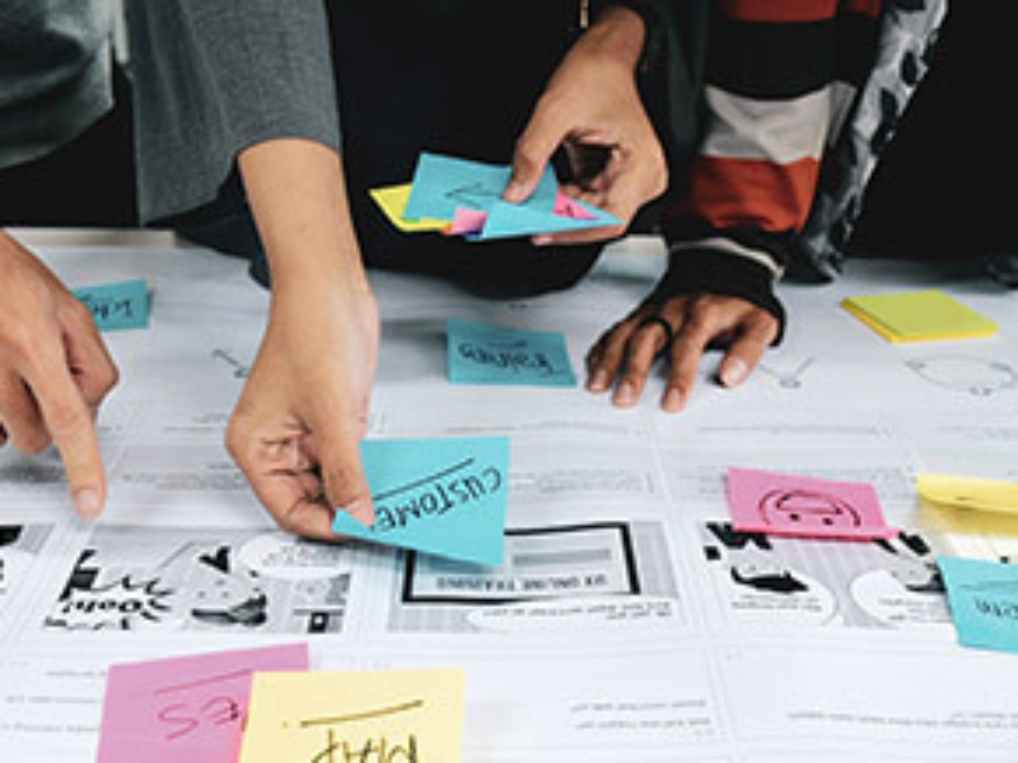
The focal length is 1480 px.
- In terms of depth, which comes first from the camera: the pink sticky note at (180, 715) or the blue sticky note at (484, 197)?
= pink sticky note
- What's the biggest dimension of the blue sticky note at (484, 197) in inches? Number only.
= 3.7
